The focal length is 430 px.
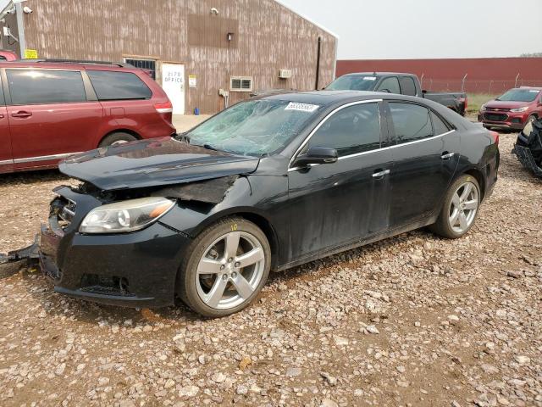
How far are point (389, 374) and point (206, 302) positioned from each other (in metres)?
1.26

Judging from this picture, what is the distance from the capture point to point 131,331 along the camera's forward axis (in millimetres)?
2912

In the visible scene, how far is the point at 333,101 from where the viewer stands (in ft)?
12.2

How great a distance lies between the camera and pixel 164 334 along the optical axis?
290 centimetres

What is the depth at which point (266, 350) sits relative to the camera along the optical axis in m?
2.78

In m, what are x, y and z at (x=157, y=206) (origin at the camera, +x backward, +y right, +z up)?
(-2.74, -0.72, -0.02)

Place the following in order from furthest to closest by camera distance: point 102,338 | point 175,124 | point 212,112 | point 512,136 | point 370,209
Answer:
1. point 212,112
2. point 175,124
3. point 512,136
4. point 370,209
5. point 102,338

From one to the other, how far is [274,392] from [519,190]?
253 inches

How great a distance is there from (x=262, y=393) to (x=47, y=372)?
125 cm

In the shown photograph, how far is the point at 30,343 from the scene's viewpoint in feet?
9.04

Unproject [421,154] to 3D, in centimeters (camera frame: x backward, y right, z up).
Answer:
(-411, 143, 46)

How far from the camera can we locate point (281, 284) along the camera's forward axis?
12.0 ft

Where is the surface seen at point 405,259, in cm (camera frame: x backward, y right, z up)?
(-425, 132, -55)

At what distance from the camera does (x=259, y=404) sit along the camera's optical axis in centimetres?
233

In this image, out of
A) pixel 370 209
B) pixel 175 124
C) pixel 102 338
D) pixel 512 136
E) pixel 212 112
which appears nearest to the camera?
pixel 102 338

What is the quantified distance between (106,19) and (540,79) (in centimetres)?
3359

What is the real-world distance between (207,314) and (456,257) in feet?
8.75

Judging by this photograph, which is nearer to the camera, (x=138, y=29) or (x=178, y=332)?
(x=178, y=332)

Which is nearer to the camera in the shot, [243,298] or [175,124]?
[243,298]

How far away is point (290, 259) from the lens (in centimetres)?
336

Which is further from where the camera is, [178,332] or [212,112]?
[212,112]

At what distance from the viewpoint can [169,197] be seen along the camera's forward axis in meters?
2.79

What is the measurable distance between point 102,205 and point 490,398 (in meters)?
2.55
